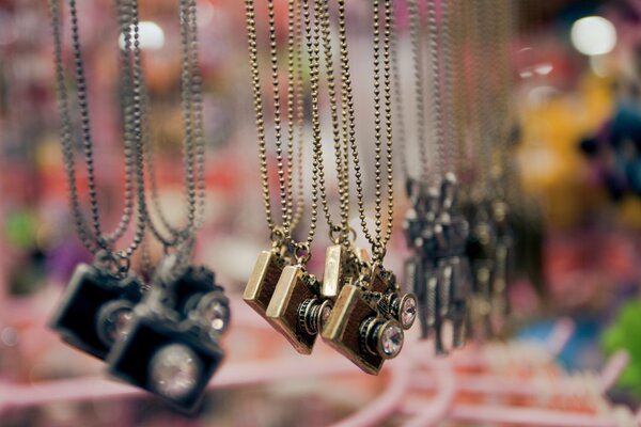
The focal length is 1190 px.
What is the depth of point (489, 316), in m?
0.339
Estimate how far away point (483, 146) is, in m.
0.361
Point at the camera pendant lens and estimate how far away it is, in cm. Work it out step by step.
Pixel: (174, 370)
Opposite edges: (168, 397), (182, 345)
Apparent size = sqrt((182 - 168)^2 + (397 - 345)^2) = 54 px
Physical size: about 1.2 cm
Depth = focal length * physical size / apparent size = 1190 * 1.2 / 54 = 26.4 cm
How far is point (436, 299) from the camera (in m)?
0.304
